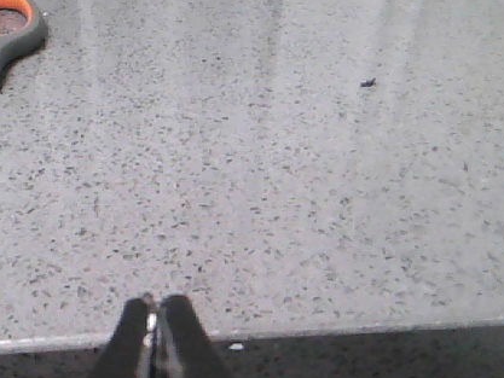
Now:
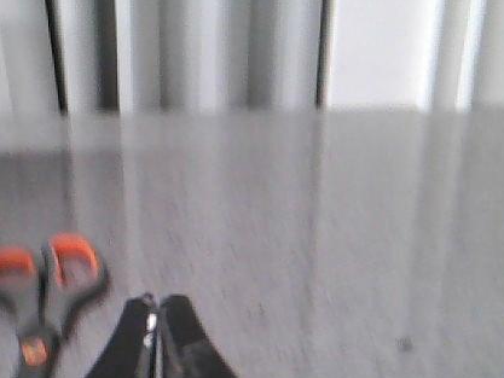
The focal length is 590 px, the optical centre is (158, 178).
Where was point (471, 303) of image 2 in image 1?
[444, 46]
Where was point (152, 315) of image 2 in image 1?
on the gripper
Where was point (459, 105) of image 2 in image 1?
out of view
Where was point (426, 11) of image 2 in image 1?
out of view
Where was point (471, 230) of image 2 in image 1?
out of view
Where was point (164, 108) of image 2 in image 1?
out of view
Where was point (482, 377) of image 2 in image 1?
[448, 111]
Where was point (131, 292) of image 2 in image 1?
[73, 45]
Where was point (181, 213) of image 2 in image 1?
out of view
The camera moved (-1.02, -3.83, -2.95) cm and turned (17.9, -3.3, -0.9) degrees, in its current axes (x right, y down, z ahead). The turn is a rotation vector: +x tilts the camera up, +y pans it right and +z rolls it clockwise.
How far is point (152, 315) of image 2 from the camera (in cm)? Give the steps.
Match in image 1: it moves with the camera, so can't triangulate
Estimated depth ≈ 10.2 cm
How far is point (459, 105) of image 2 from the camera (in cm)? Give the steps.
Match in image 1: out of view, so can't triangulate
Estimated depth ≈ 77.5 cm
